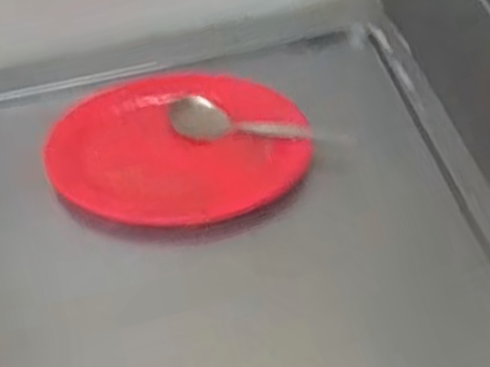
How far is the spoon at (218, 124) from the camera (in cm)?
80.6
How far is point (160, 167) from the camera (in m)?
0.786
